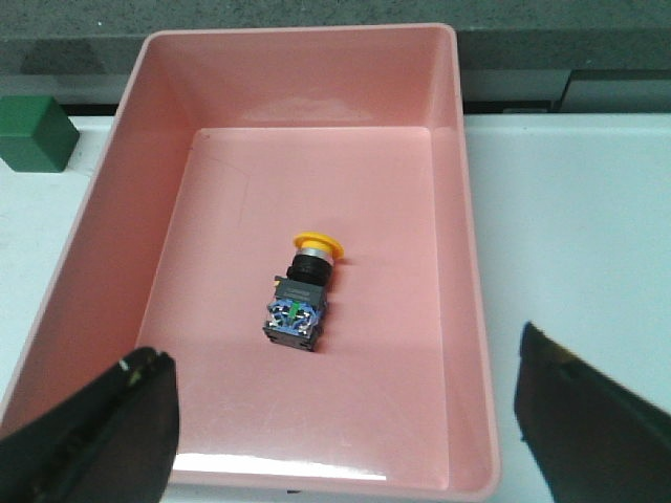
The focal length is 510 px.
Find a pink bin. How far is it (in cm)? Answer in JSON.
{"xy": [255, 136], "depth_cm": 47.1}
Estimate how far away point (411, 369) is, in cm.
34.8
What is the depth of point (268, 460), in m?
0.32
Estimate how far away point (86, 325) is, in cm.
31.6
